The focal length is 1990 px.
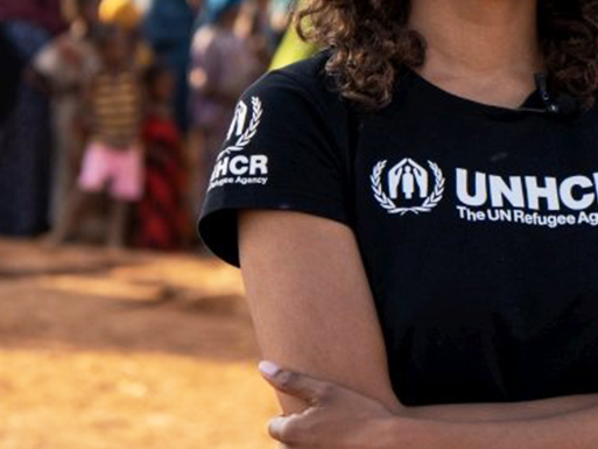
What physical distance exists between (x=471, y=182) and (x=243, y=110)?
247 mm

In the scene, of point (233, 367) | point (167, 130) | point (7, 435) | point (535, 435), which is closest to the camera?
point (535, 435)

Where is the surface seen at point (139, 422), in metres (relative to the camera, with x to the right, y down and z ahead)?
(-0.55, 0.68, 6.83)

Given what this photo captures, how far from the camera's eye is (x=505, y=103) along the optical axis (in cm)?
210

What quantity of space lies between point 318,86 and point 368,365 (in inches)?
11.5

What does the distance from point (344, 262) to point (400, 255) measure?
0.18 feet

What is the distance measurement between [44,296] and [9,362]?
1339 mm

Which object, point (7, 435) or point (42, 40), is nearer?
point (7, 435)

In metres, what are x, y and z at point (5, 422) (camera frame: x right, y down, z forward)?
(-0.99, 0.67, 6.68)

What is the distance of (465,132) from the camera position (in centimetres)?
203

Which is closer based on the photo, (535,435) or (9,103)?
(535,435)

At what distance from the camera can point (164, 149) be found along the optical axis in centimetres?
1119

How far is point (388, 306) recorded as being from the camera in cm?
198

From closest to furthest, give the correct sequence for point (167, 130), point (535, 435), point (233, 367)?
point (535, 435) < point (233, 367) < point (167, 130)

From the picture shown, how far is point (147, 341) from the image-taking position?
8265 mm

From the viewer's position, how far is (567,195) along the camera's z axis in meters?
2.01

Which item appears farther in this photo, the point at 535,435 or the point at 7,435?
the point at 7,435

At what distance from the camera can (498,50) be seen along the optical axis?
2.14 meters

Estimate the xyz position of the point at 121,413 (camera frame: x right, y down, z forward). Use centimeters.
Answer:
(-62, 66, 696)

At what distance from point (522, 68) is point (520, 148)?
0.51 feet

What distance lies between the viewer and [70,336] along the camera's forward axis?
8.23 meters

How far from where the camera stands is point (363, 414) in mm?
1950

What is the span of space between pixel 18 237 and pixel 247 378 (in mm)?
4240
